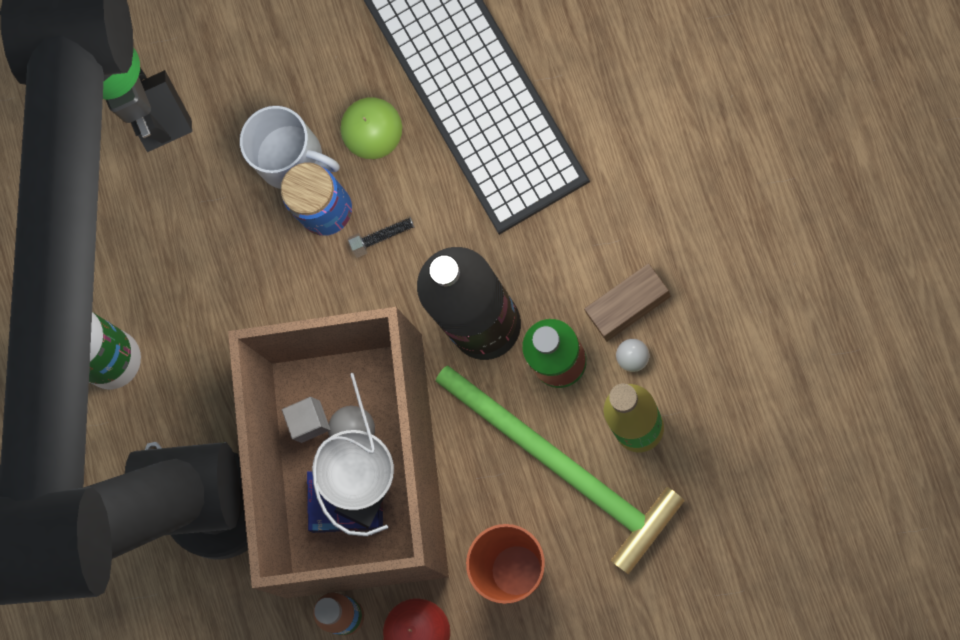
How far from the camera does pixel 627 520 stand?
101.03 inches

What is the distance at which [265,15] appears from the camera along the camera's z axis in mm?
2785

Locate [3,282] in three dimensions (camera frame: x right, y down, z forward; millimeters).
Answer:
(-606, -48, 2767)

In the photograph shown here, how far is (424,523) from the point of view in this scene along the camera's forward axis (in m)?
2.486

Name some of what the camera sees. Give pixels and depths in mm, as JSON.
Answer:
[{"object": "mug", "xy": [280, 144], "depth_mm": 2743}, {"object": "ball", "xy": [632, 355], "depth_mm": 2588}]

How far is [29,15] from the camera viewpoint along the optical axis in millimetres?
2207

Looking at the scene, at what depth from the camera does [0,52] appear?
2830 millimetres

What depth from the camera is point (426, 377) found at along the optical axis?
104.73 inches

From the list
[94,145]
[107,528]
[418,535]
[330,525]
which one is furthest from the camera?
[330,525]

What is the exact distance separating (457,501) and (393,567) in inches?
7.84

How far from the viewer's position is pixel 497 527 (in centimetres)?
250.8

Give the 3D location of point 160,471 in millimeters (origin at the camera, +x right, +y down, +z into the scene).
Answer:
(-346, 164, 2358)

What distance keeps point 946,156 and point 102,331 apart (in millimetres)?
1031

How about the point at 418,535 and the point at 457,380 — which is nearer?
the point at 418,535

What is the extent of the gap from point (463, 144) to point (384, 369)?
29.6 centimetres

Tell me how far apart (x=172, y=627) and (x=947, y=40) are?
3.882 feet

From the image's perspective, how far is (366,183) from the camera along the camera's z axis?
2721 millimetres

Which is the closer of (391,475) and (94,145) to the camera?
(94,145)
